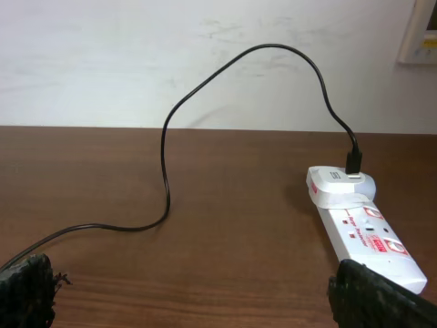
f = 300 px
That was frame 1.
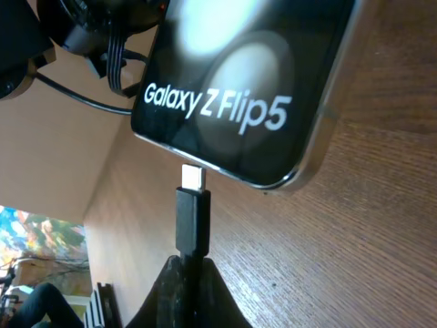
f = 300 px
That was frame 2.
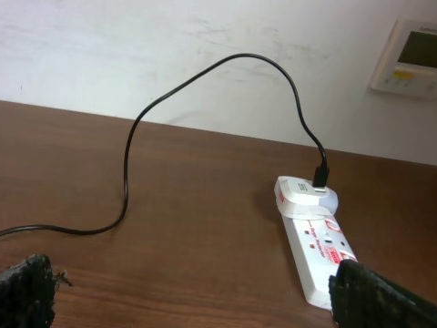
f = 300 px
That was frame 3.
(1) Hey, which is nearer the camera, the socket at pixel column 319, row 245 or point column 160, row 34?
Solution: The socket at pixel column 319, row 245
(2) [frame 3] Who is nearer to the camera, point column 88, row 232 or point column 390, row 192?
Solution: Point column 88, row 232
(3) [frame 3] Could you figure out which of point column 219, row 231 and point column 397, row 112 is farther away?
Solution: Point column 397, row 112
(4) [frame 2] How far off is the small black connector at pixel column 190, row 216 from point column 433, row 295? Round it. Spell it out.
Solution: Twelve centimetres
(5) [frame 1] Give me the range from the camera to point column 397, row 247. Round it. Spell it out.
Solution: Thirty-one centimetres
